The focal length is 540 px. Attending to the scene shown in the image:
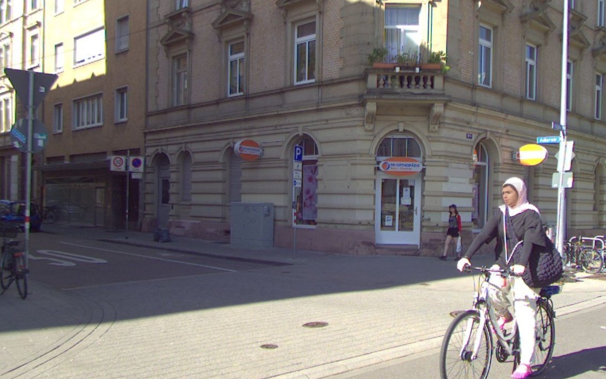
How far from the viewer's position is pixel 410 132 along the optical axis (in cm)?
1638

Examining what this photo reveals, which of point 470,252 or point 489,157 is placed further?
point 489,157

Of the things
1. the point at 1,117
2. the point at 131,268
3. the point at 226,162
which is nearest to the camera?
the point at 131,268

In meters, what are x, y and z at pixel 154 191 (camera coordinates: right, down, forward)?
(-6.61, 0.08, 23.88)

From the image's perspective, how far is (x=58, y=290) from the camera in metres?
9.59

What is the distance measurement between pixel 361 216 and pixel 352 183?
40.4 inches

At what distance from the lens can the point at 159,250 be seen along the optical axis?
1800cm

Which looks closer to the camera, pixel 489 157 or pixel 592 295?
pixel 592 295

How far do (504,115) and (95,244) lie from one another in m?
14.7

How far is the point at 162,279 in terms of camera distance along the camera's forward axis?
11.1 m

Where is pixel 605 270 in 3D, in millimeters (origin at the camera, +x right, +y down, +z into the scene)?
(7784, 1998, 13639)

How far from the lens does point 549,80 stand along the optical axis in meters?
19.9

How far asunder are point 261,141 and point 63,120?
15783 mm

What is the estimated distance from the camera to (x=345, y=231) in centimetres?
1642

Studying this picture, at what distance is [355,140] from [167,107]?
397 inches

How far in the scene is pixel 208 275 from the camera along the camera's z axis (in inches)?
461

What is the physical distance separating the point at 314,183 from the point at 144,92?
34.5ft

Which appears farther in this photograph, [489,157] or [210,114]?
[210,114]

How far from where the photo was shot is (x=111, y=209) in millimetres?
26005

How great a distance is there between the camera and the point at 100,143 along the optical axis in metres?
26.8

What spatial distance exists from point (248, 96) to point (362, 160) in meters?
5.62

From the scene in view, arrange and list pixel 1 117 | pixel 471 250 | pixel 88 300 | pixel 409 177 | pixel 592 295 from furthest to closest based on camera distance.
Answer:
pixel 1 117 → pixel 409 177 → pixel 592 295 → pixel 88 300 → pixel 471 250

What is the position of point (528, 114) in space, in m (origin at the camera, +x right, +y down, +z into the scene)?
(8.01, -2.55, 19.06)
